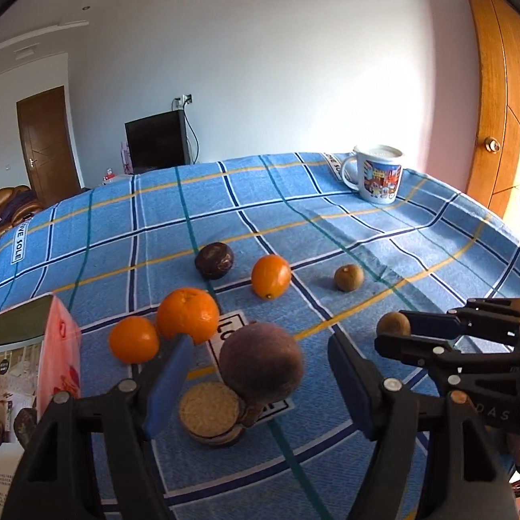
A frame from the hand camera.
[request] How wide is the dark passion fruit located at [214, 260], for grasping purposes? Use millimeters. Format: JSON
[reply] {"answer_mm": 39}
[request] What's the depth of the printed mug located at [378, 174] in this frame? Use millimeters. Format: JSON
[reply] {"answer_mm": 357}
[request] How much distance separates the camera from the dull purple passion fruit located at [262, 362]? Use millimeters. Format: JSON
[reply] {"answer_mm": 115}
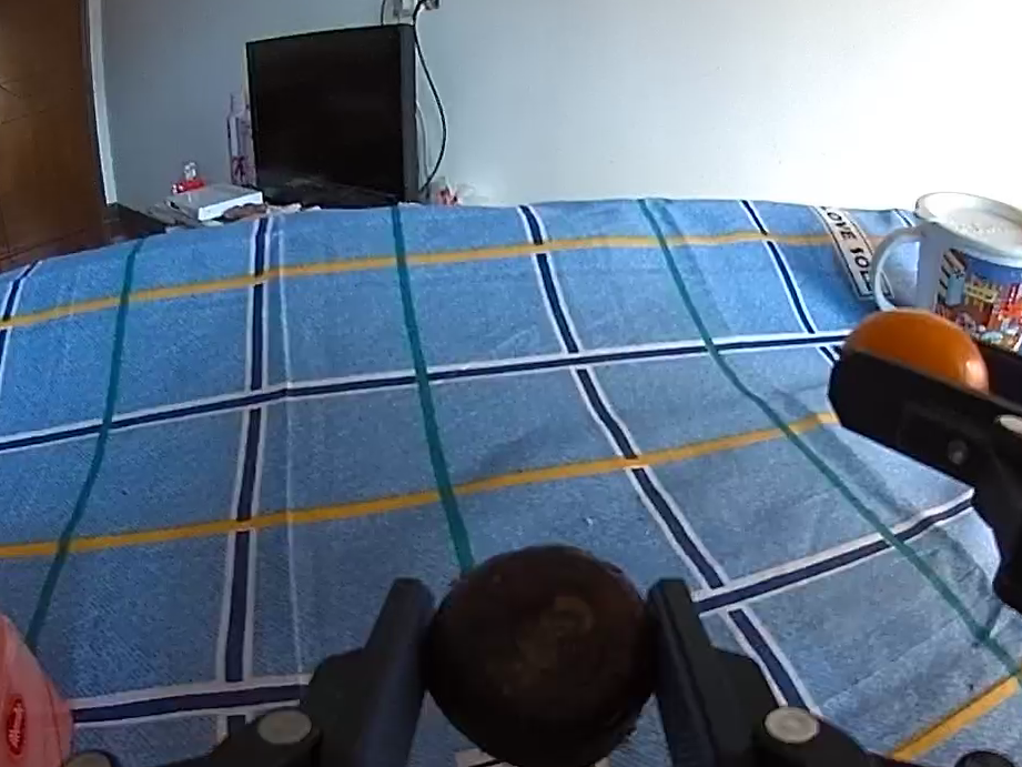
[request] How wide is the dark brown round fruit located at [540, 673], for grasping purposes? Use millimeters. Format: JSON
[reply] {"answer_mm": 36}
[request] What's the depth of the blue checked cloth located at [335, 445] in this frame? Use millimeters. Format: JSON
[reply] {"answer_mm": 276}
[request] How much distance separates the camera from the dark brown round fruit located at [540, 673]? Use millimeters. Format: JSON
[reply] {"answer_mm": 100}
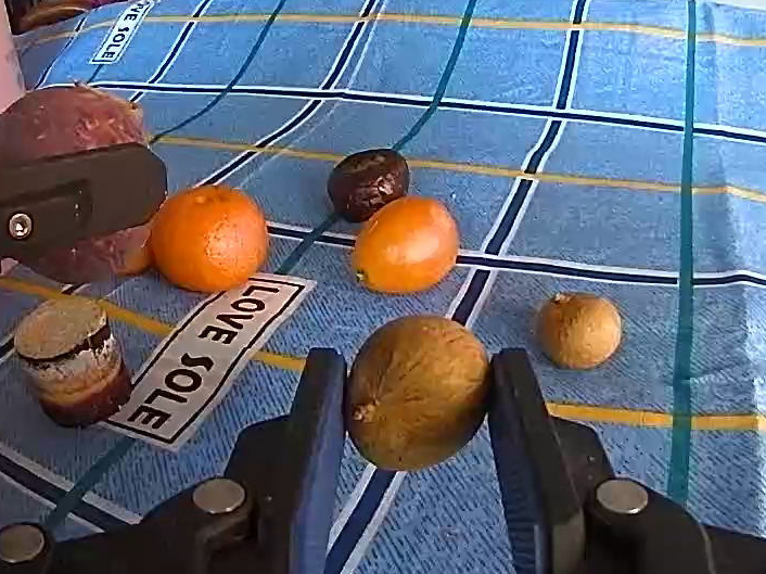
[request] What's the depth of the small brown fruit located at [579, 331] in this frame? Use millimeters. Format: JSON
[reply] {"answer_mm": 195}
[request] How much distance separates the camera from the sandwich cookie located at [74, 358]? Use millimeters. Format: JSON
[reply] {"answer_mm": 178}
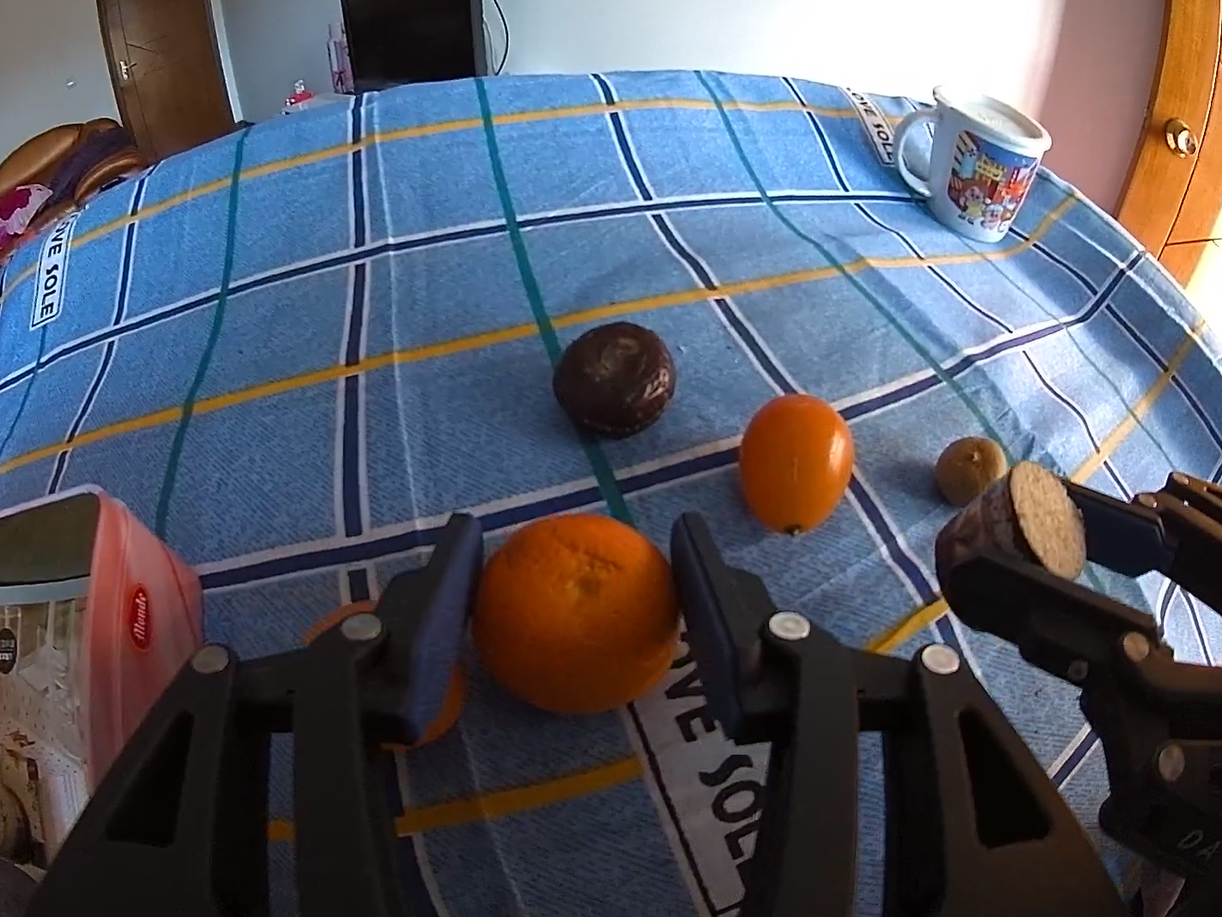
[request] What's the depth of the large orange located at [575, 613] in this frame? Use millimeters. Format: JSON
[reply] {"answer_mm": 94}
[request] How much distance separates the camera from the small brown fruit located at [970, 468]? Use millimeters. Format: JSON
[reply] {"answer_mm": 135}
